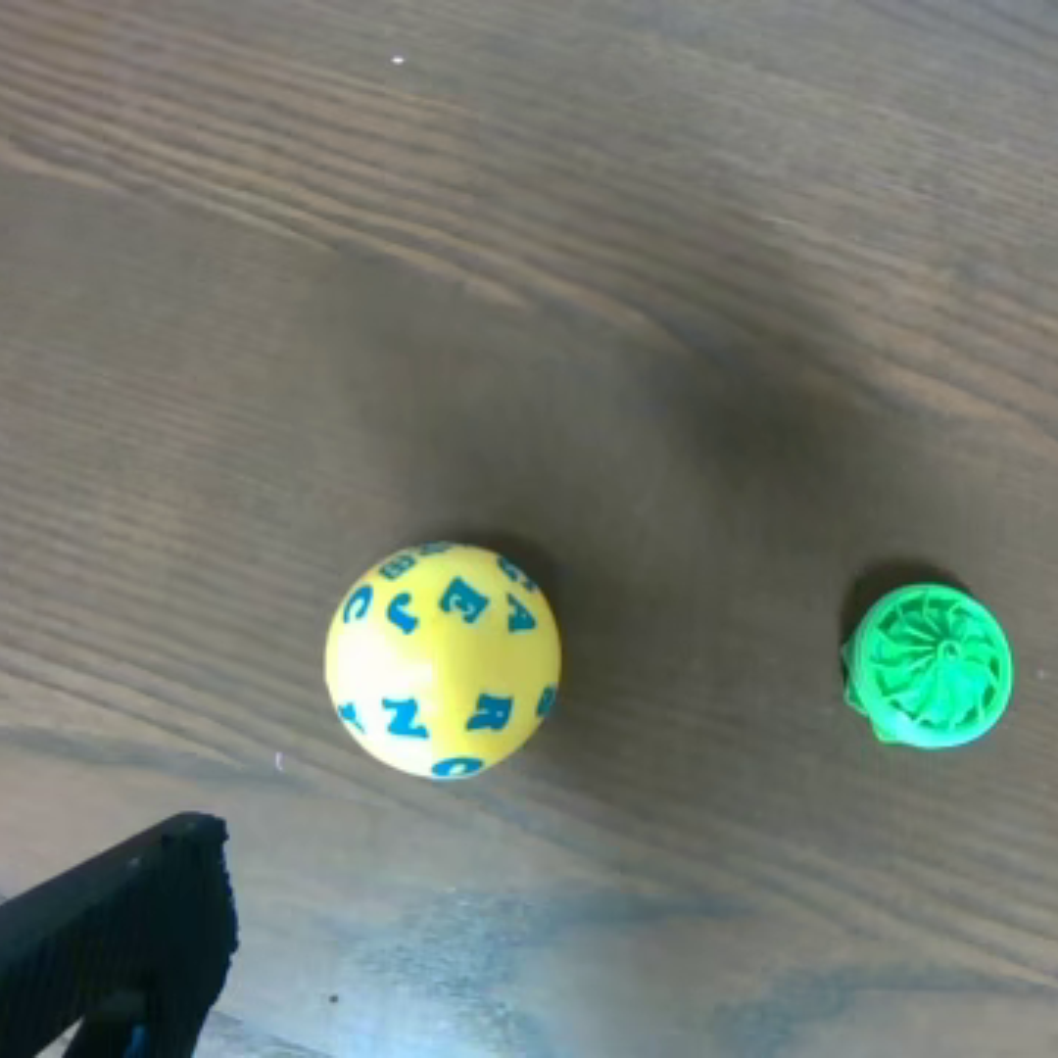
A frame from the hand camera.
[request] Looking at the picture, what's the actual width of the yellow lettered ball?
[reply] Approximately 0.062m.
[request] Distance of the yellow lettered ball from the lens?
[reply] Approximately 0.248m.
